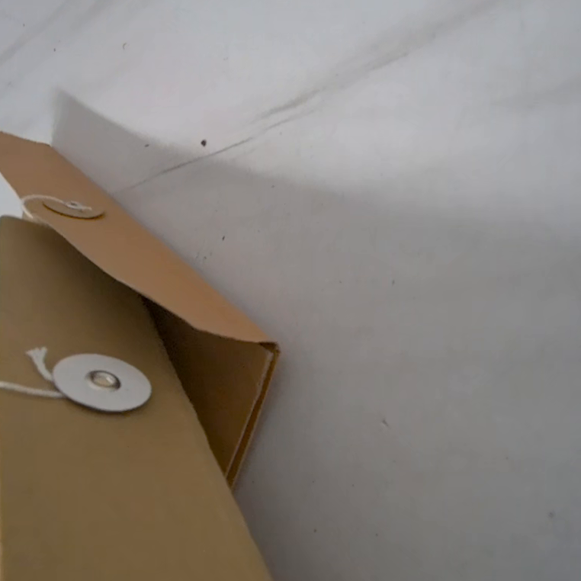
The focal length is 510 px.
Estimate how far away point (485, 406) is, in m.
0.114
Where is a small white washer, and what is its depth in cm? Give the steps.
Location: (105, 383)
Edge pixels: (54, 366), (149, 398)
Size in the image = √((149 - 54)² + (398 - 366)²) = 100 px
Actual size ≈ 2.6 cm
Distance from the camera = focal length × actual size / size in the image = 510 × 2.6 / 100 = 13.3 cm
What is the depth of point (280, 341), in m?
0.161
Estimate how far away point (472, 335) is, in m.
0.117
